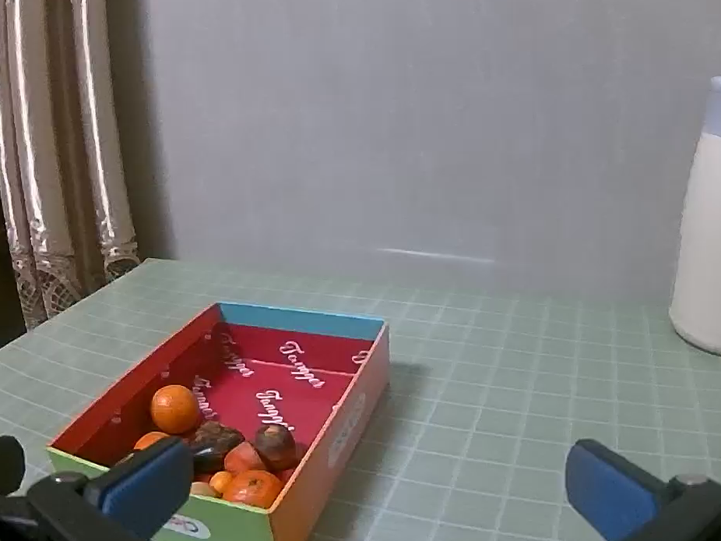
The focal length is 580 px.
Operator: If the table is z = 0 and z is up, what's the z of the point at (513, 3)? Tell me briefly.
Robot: It's 13.2 in up.
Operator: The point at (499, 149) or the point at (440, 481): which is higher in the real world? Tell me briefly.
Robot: The point at (499, 149) is higher.
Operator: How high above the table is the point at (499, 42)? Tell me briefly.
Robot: Its height is 11.4 in.
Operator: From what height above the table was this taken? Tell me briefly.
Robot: The camera is at 10.7 in.
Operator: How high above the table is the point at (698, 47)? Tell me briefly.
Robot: It's 11.9 in up.
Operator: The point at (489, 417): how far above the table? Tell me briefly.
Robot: It's 0.0 in up.
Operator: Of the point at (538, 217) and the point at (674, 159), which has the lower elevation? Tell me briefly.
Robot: It's the point at (538, 217).
